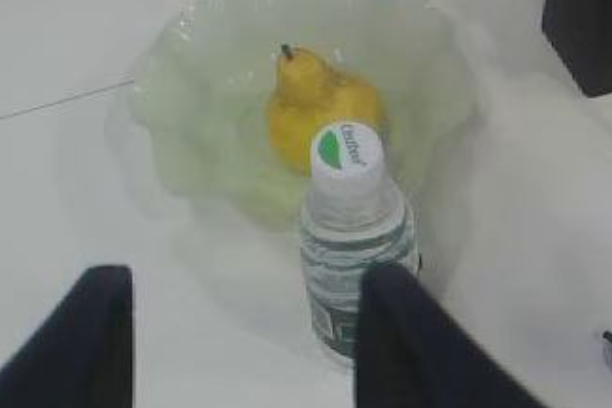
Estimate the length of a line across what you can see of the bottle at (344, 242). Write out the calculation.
Real size ≈ 5.4 cm
Edges: (301, 250), (414, 230)
Size in the image = √((414 - 301)² + (250 - 230)²) = 115 px
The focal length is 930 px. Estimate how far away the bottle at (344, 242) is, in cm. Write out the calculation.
Distance = focal length × real size / size in the image = 930 × 5.4 / 115 = 43.7 cm
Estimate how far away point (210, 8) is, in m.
0.66
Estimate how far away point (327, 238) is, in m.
0.42
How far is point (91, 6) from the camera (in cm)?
75.5
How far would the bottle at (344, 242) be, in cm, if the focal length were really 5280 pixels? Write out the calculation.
Distance = focal length × real size / size in the image = 5280 × 5.4 / 115 = 247.9 cm
